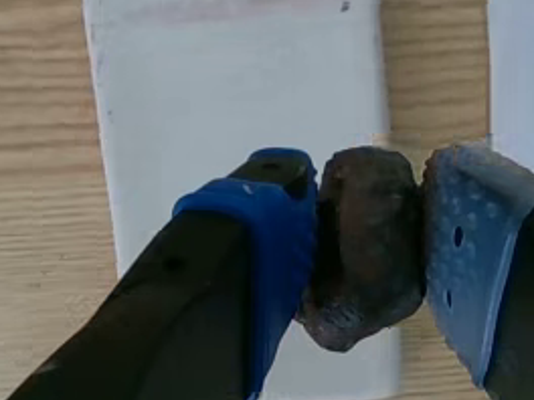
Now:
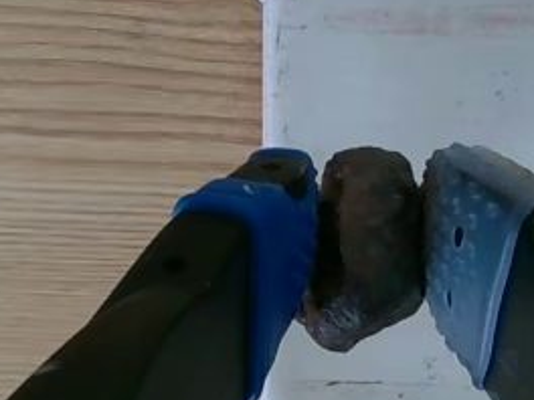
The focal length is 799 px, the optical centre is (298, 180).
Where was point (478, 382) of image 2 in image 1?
on the gripper
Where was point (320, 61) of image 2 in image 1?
[129, 51]
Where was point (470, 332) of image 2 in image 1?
on the gripper
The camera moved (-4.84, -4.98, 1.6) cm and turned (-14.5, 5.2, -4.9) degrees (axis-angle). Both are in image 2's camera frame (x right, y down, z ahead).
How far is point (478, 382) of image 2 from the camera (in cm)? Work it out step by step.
Same point in image 1: it moves with the camera, so can't triangulate
Depth ≈ 12.7 cm
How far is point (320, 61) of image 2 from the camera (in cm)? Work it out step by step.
Same point in image 1: (129, 51)
Lens distortion: small
Without the rotation = (129, 51) rotated by (14.5, -5.2, 4.9) degrees = (56, -196)
Shift in x = 56 - 320 = -264 px
Pixels from centre = 56 - 298 = -242 px
Depth = (focal length × move right - pixels from centre × move ahead) / shift = (799 × (-4.84) - (-242) × 1.6) / (-264) = (-3867.16 - (-387.2)) / (-264) = -3479.96 / (-264) = 13.2 cm
